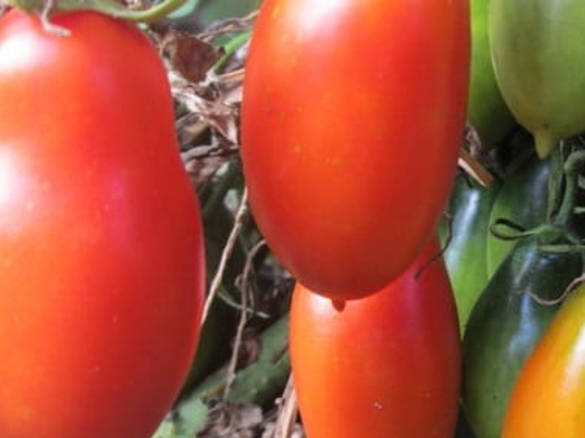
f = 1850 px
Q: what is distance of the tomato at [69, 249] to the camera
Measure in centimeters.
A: approximately 30.8 centimeters
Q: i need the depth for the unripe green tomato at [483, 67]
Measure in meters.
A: approximately 0.407 meters
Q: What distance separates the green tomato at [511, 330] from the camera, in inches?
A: approximately 15.5 inches
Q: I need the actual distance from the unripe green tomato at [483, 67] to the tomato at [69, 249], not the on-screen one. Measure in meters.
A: approximately 0.126 meters
